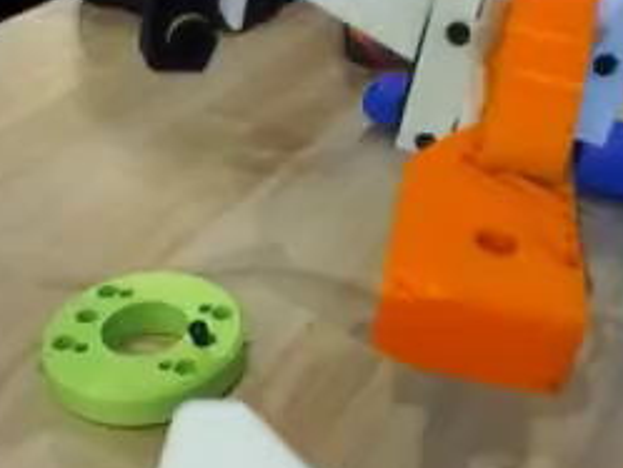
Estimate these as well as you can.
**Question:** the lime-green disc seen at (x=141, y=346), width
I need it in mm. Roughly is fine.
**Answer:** 88

